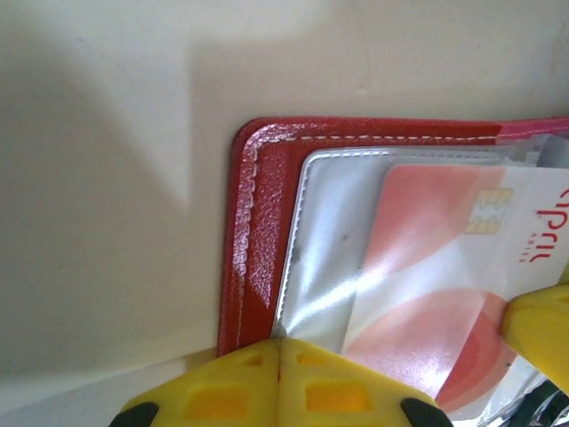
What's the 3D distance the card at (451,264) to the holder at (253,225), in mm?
The card at (451,264) and the holder at (253,225) sit about 61 millimeters from each other.
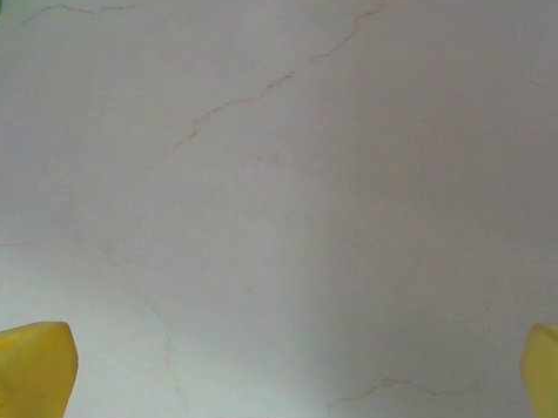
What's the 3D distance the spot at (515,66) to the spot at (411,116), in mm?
The spot at (515,66) and the spot at (411,116) sit about 58 millimeters from each other.
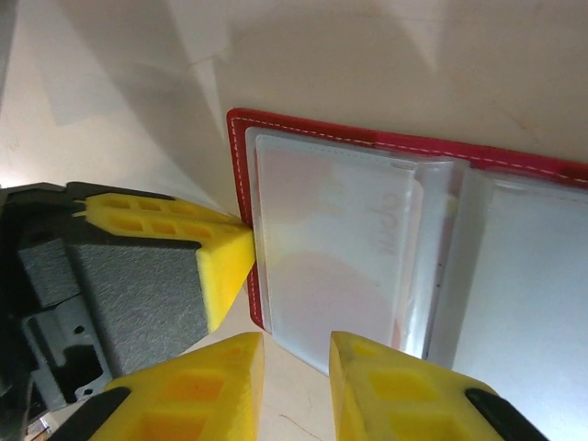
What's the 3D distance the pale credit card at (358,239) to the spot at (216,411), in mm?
The pale credit card at (358,239) and the spot at (216,411) sit about 68 millimeters from each other.
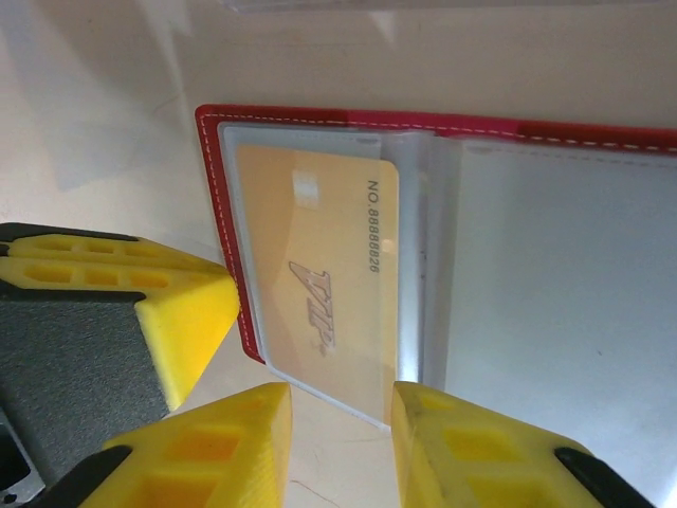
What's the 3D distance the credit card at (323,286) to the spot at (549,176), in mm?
The credit card at (323,286) and the spot at (549,176) sit about 72 millimeters from each other.
